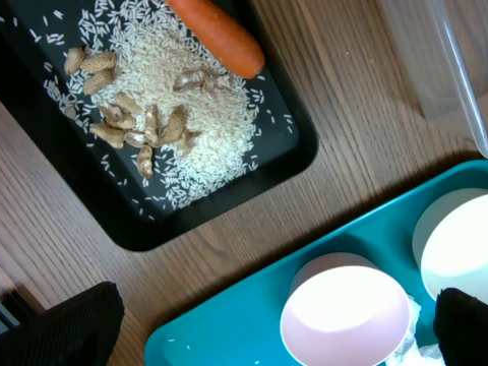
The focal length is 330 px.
[request] you're the gripper. is the pink bowl located at <345, 311> less than 12 centimeters from your fingertips? True or false?
[reply] false
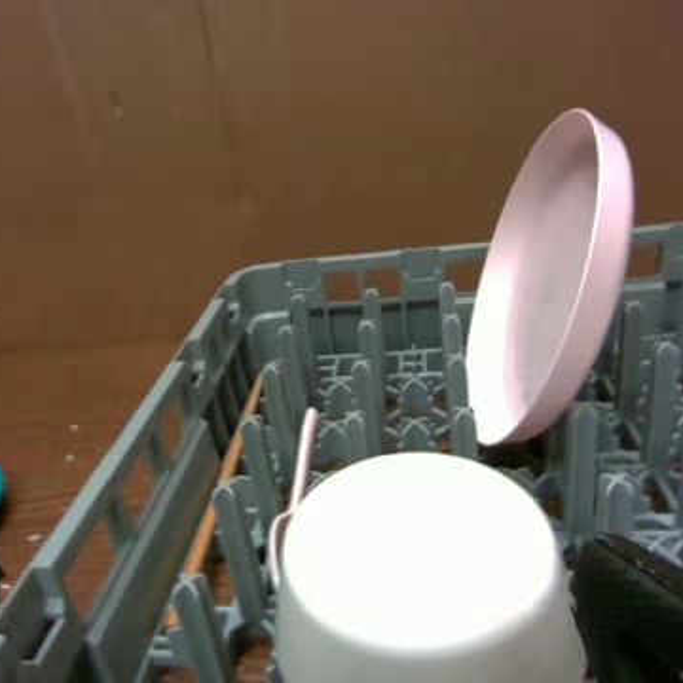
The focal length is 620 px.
[request] you're the gripper. is the pale thin handle located at <300, 471> less than 45 centimeters from your fingertips? True or false?
[reply] true
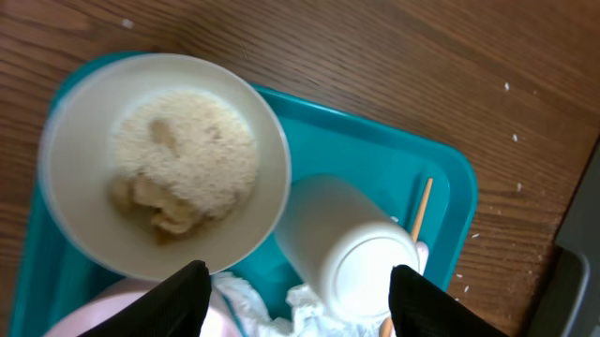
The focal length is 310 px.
[request] you're the gripper. is the white cup located at <352, 253> less than 10 centimeters from your fingertips? True or false?
[reply] true
